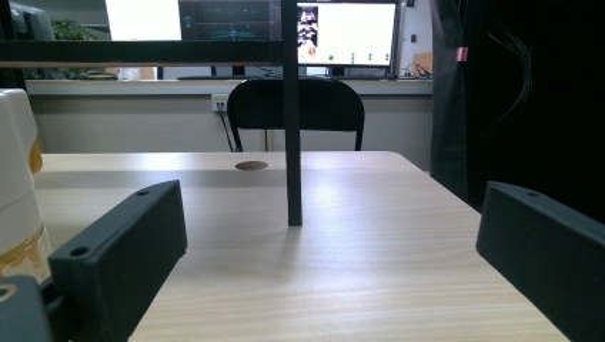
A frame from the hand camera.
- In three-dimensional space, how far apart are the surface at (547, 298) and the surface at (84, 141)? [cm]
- 166.6 cm.
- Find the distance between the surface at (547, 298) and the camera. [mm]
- 74 mm.
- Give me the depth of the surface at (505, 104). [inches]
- 46.4 in.
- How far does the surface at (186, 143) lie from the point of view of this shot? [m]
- 1.359 m.
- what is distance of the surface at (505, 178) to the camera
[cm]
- 123.3 cm.
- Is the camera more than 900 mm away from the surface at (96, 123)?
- Yes.
